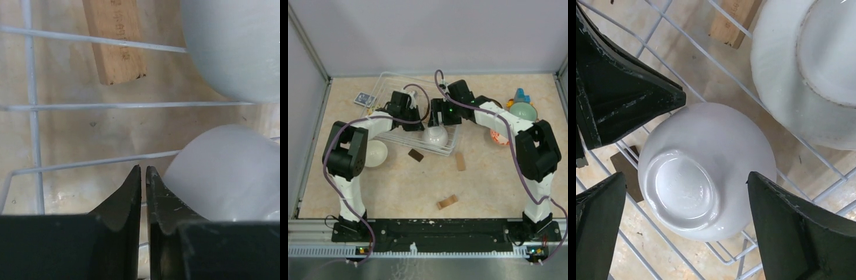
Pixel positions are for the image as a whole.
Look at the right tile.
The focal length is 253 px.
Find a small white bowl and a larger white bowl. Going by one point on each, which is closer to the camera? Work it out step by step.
Small white bowl: at (705, 175), depth ≈ 16.3 cm
Larger white bowl: at (854, 64), depth ≈ 10.4 cm
Compare the depths: 10.4 < 16.3
Answer: larger white bowl
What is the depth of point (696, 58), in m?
0.230
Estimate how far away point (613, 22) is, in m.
0.261
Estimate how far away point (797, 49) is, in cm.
12.0
